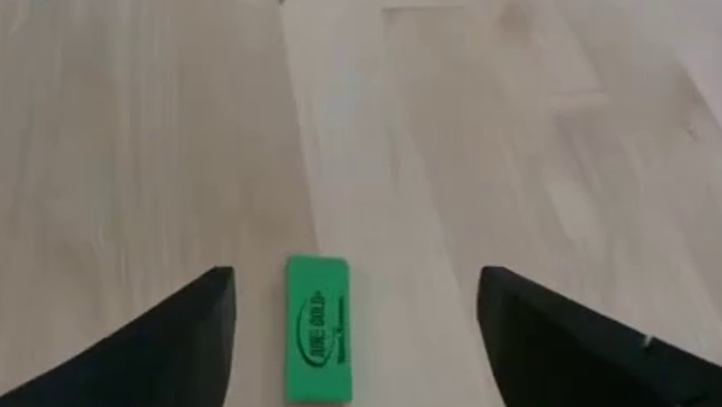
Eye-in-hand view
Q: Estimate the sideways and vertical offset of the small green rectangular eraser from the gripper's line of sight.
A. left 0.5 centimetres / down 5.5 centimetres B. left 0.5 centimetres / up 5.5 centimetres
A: A.
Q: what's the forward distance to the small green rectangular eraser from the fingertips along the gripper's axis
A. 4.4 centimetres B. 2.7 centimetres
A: A.
